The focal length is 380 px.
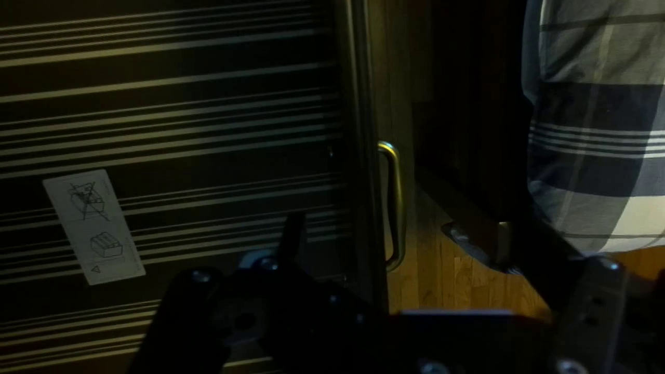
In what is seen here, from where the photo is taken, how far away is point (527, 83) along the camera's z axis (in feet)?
2.032

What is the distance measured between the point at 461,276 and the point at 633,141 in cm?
88.4

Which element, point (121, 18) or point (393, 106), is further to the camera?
point (393, 106)

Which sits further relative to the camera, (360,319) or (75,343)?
(75,343)

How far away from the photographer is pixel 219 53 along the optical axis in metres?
0.274

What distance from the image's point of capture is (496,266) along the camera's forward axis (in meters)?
0.765

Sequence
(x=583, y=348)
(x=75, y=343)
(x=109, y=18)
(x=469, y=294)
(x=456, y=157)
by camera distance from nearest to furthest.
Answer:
(x=583, y=348) → (x=109, y=18) → (x=75, y=343) → (x=456, y=157) → (x=469, y=294)

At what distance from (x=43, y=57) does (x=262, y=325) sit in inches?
10.53

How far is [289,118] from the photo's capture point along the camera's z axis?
0.966ft

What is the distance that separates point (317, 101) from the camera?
0.292 meters

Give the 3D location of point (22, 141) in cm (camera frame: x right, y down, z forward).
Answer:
(-23.1, -3.5, 28.1)

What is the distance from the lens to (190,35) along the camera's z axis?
268 millimetres

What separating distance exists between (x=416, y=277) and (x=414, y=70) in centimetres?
68.0

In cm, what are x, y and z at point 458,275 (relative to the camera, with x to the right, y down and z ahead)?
(42.6, 30.1, 131.9)

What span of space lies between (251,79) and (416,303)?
1.218 meters

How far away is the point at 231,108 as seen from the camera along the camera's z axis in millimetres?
288

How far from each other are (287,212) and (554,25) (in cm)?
46.7

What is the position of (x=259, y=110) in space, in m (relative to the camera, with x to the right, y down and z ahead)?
(-0.058, -0.060, 0.290)

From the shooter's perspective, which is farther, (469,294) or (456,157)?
(469,294)

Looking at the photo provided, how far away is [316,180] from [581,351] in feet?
0.825

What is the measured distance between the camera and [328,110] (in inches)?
11.61

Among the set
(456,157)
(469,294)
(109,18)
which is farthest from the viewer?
(469,294)

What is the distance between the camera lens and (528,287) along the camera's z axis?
1.360 metres
